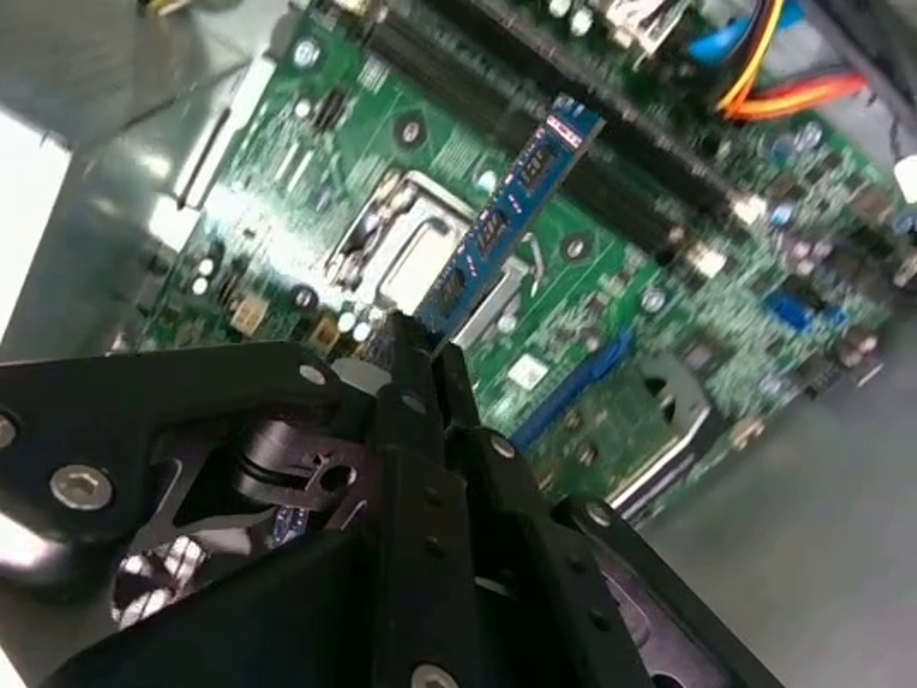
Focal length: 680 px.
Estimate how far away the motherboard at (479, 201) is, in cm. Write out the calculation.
True span ≈ 25.2 cm
Edge pixels: (246, 116), (875, 346)
Span in the image = √((875 - 246)² + (346 - 116)²) = 670 px
Distance from the camera = focal length × true span / span in the image = 680 × 25.2 / 670 = 25.6 cm
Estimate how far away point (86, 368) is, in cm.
9.0
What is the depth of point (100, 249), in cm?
16.8
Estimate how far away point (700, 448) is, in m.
0.22
